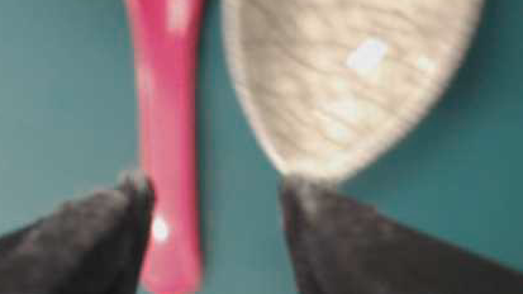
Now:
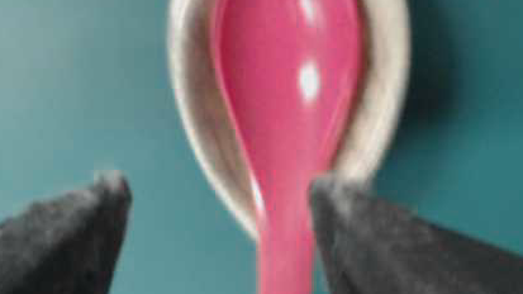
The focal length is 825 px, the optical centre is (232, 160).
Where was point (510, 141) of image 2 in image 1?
[519, 124]
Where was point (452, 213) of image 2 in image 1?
[446, 177]
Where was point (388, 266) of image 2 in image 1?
on the gripper
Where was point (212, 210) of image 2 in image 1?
[219, 118]
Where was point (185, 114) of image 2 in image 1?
[235, 25]
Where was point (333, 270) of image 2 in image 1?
on the gripper
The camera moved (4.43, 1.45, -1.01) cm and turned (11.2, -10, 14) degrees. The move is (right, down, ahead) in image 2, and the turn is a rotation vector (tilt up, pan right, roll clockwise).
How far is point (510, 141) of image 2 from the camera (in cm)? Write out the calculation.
In image 1: (519, 124)
Lens distortion: small
With the camera's turn undone = (519, 124) rotated by (-11.2, 10, -14) degrees = (694, 195)
Disparity in x = 694 - 510 = 184 px
Pixels from centre = 694 - 232 = 462 px
Depth = (focal length · move right - pixels from centre · move ahead) / disparity = (825 · 4.43 - 462 · (-1.01)) / 184 = (3654.75 - (-466.62)) / 184 = 4121.37 / 184 = 22.4 cm
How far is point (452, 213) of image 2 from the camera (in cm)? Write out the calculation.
In image 1: (446, 177)
Lens distortion: small
With the camera's turn undone = (446, 177) rotated by (-11.2, 10, -14) degrees = (631, 270)
Disparity in x = 631 - 452 = 179 px
Pixels from centre = 631 - 232 = 399 px
Depth = (focal length · move right - pixels from centre · move ahead) / disparity = (825 · 4.43 - 399 · (-1.01)) / 179 = (3654.75 - (-402.99)) / 179 = 4057.74 / 179 = 22.7 cm
